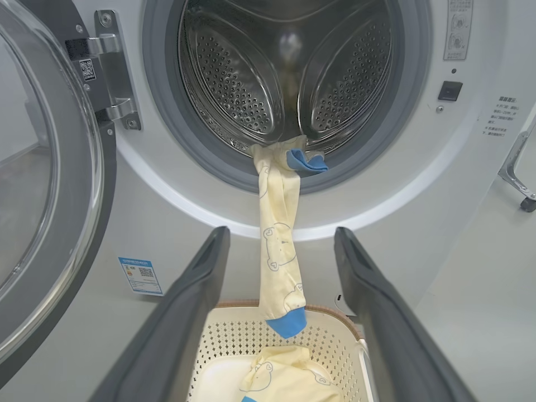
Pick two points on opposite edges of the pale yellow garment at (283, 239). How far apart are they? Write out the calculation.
Real span: about 25.2 cm
Edges: (277, 143), (288, 311)
Span in the image = sqrt((288 - 277)^2 + (311 - 143)^2) = 168 px
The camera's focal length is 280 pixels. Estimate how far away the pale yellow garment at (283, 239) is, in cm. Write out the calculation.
Distance from the camera = focal length * real span / span in the image = 280 * 25.2 / 168 = 42.0 cm
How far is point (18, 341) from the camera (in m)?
0.17
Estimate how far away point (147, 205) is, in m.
0.42
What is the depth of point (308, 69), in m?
0.35
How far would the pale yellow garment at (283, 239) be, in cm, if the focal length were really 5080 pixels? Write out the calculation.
Distance from the camera = focal length * real span / span in the image = 5080 * 25.2 / 168 = 762.0 cm
